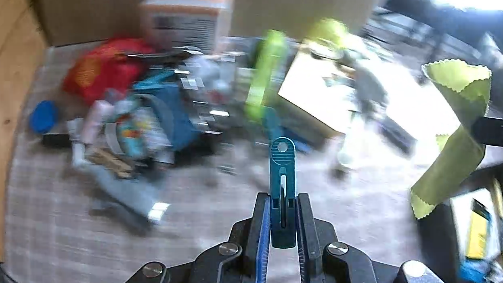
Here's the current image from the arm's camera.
Measured end to end, the blue clothespin located at <282, 150> is approximately 5.5 cm.
Measured from the camera, the blue clothespin located at <282, 150> is 12.2 cm away.
The blue clothespin located at <282, 150> is approximately 1.2 cm in width.
